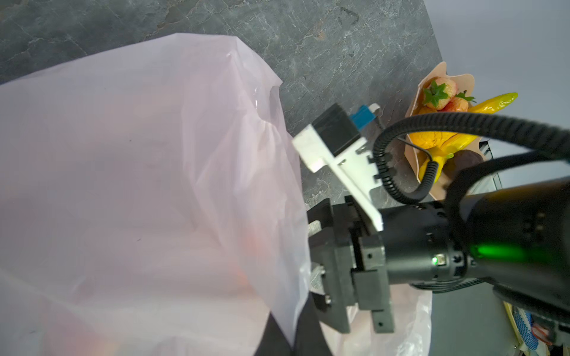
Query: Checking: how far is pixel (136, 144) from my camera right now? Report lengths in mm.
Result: 216 mm.
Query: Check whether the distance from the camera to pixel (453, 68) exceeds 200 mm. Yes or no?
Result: Yes.
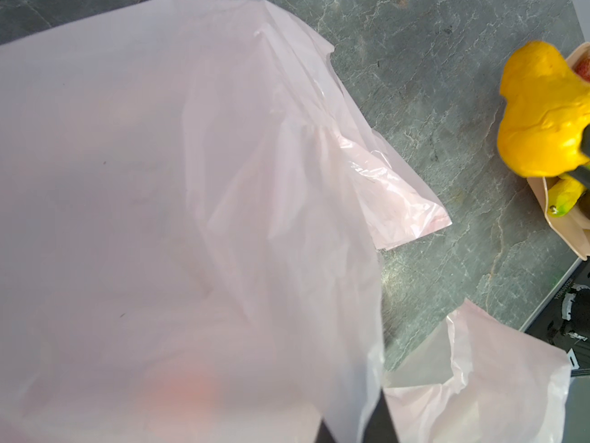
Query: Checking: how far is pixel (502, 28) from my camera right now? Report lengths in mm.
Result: 348 mm.
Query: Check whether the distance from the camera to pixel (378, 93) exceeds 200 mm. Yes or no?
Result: Yes.
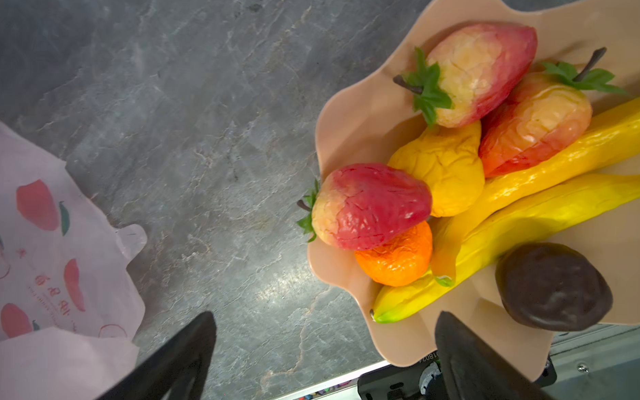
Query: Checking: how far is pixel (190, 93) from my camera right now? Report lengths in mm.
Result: 221 mm.
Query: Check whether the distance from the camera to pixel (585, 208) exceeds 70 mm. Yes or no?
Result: Yes.
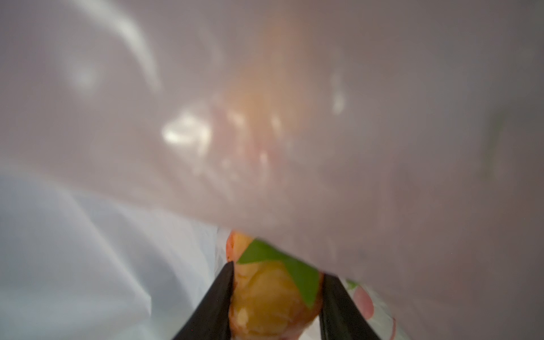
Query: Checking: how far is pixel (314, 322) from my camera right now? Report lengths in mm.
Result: 65 mm.
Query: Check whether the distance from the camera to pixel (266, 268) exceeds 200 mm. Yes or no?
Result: No.
